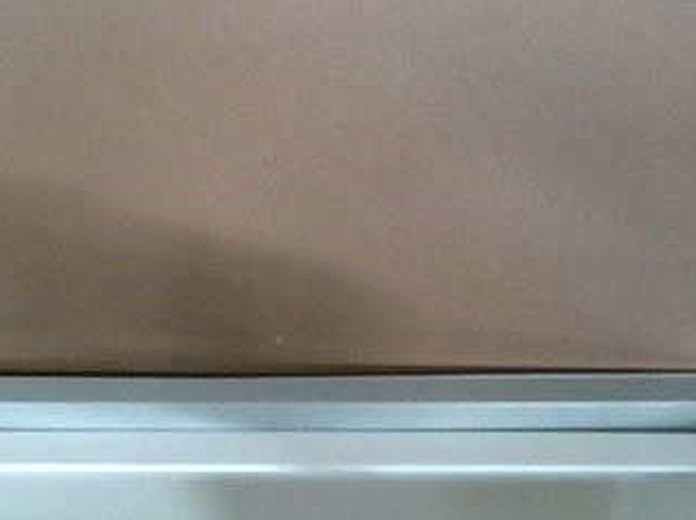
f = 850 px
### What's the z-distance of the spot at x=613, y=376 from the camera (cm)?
20.8 centimeters.

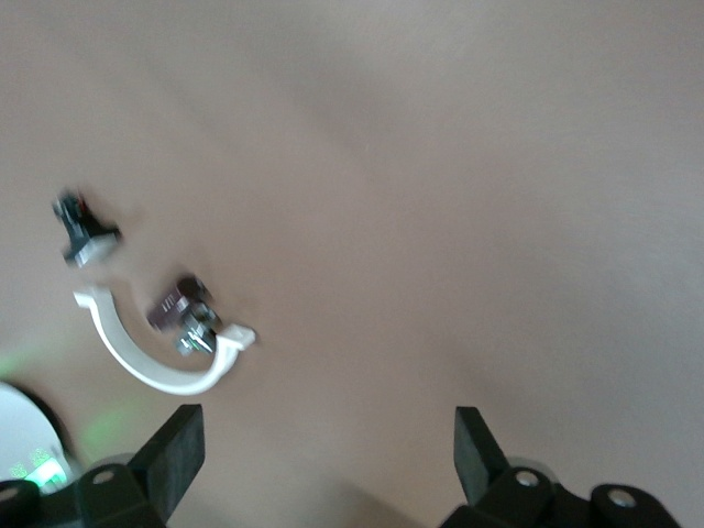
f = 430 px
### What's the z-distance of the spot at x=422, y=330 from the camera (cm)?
35.8 centimeters.

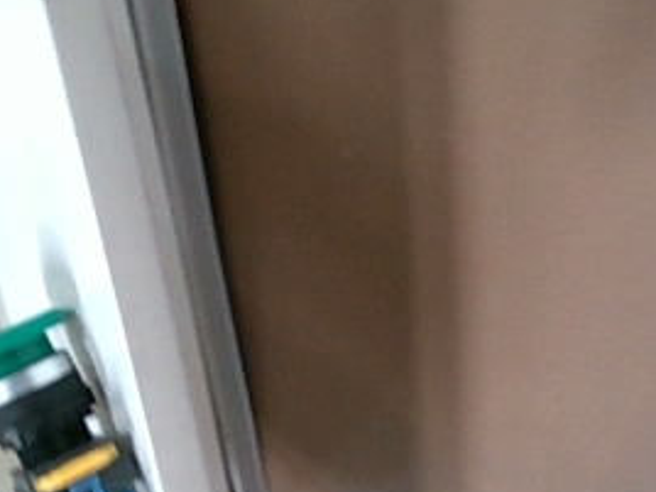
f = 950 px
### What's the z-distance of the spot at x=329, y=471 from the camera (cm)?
34.9 centimeters.

